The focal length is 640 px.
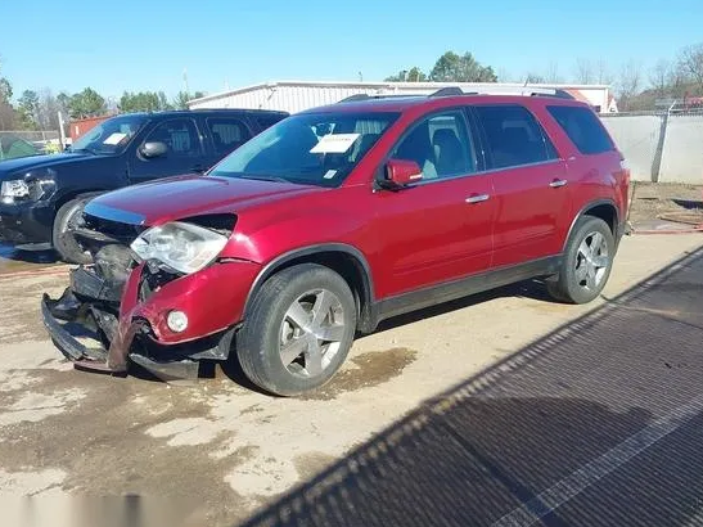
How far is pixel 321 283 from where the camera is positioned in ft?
13.2

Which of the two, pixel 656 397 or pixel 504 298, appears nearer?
pixel 656 397

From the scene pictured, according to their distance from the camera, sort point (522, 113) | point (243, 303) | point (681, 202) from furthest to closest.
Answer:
point (681, 202)
point (522, 113)
point (243, 303)

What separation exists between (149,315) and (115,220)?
31.4 inches

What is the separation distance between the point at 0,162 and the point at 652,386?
7.67 meters

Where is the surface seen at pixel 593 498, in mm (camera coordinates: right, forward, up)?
(1100, 2937, -1068)

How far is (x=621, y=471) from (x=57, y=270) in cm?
681

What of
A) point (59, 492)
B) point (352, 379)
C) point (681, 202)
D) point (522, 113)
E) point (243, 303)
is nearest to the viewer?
point (59, 492)

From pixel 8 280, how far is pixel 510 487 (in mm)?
6509

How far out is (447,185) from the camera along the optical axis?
469 cm

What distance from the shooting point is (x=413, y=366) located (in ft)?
15.0

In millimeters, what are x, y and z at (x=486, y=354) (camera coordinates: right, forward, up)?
(1000, 4778, -671)

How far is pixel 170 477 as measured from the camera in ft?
10.4

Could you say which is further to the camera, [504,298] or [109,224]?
[504,298]

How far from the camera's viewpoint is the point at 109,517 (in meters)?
2.91

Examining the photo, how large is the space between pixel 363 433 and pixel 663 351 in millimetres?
2526

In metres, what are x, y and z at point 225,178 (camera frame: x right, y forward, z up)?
(-0.91, 4.68, 0.62)

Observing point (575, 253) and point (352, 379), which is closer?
point (352, 379)

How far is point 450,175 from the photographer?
4760 millimetres

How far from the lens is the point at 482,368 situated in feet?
14.8

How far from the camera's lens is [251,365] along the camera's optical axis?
3.84 metres

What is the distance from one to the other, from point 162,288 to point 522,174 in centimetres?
306

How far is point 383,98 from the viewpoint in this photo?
18.5 feet
